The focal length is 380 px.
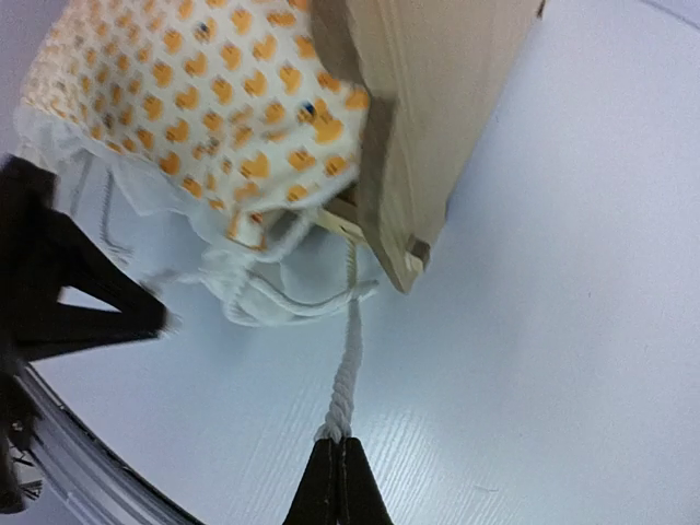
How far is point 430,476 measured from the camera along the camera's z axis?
0.242 m

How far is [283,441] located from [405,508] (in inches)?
4.25

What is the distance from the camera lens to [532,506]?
0.217 meters

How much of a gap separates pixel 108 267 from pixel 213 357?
0.156 metres

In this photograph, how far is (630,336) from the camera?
228 mm

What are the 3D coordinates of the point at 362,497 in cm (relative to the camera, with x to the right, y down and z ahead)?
(0.4, 4.6, 6.5)

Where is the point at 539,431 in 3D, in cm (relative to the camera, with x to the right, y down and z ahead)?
(14.5, 12.3, 23.1)

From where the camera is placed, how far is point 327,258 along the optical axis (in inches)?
11.69

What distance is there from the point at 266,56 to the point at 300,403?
0.780 ft

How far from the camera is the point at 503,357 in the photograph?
25.1 cm

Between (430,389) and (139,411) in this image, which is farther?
(139,411)

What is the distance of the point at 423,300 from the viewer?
0.896 feet

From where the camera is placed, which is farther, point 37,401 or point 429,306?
point 37,401

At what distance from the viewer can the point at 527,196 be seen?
272mm

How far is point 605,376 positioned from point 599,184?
156 mm

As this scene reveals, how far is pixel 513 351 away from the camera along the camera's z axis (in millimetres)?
250

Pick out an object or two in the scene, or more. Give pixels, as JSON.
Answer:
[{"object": "headboard", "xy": [438, 98]}]

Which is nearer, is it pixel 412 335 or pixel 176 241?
pixel 412 335
